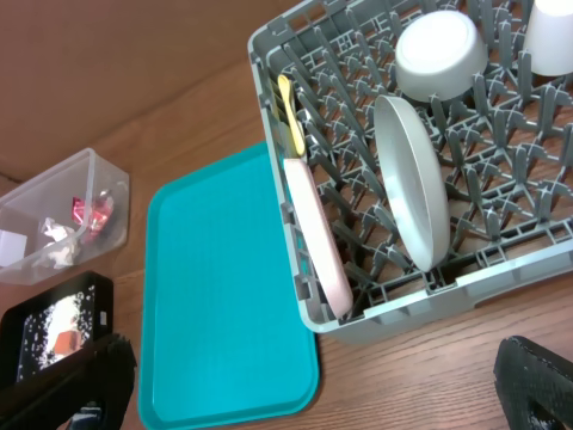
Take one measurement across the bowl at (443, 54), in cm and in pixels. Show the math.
True size ≈ 10.6 cm
Opposite edges: (396, 59), (485, 52)
Apparent size = sqrt((485 - 396)^2 + (59 - 52)^2) = 89 px
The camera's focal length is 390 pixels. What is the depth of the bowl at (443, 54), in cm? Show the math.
Distance from the camera = focal length * true size / apparent size = 390 * 10.6 / 89 = 46.4 cm
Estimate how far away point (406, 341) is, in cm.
45.8
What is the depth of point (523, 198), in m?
0.448
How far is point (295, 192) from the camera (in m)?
0.360
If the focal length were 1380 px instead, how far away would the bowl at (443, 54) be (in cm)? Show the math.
Distance from the camera = focal length * true size / apparent size = 1380 * 10.6 / 89 = 164.4 cm
